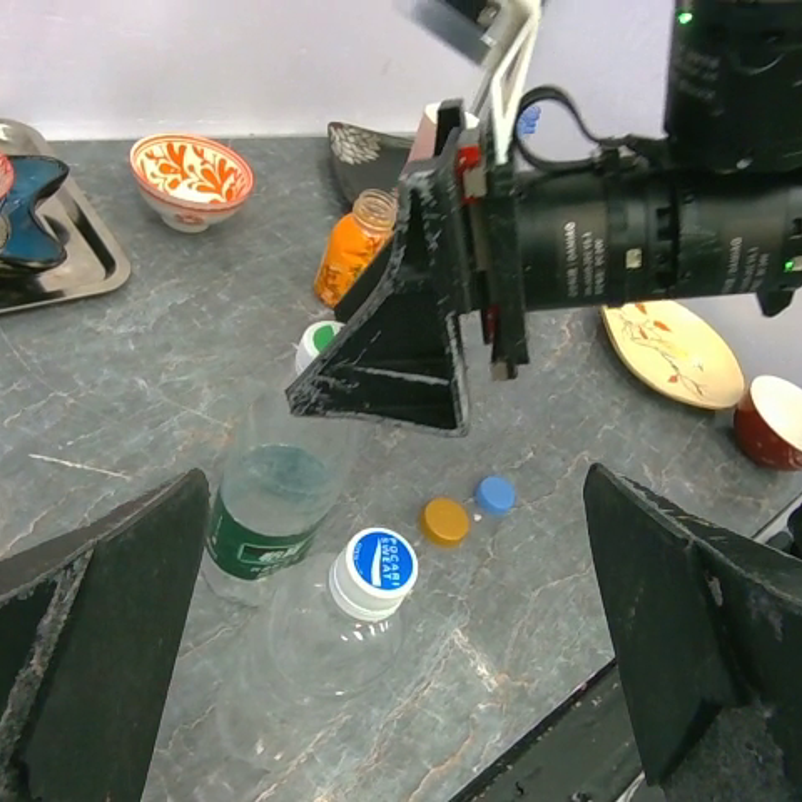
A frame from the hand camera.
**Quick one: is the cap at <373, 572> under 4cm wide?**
Yes

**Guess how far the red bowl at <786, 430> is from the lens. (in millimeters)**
756

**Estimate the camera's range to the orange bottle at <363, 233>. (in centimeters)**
59.9

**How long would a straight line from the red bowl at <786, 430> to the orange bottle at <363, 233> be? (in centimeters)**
54.1

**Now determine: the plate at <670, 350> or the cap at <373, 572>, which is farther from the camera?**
plate

